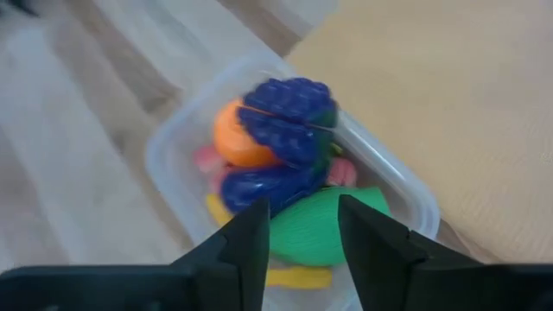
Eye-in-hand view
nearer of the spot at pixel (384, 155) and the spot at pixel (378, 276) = The spot at pixel (378, 276)
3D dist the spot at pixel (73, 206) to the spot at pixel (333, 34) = 28 cm
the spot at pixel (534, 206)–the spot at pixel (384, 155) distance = 9 cm
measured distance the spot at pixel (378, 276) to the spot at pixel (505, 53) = 20 cm
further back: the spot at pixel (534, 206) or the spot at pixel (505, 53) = The spot at pixel (505, 53)
